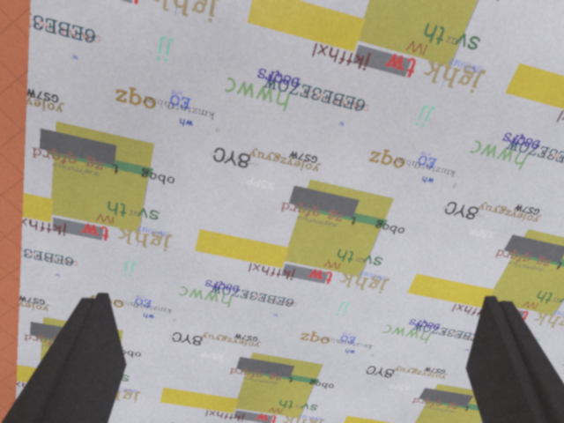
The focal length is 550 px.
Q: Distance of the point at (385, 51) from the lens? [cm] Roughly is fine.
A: Approx. 12cm.
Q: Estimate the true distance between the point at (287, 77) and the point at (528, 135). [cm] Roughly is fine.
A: Approx. 6cm.
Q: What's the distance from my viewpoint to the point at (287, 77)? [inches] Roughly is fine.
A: Approx. 5in.
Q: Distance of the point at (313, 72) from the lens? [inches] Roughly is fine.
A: Approx. 5in.
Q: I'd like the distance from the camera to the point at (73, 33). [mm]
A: Approx. 118mm.
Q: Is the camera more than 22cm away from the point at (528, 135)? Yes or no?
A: No.
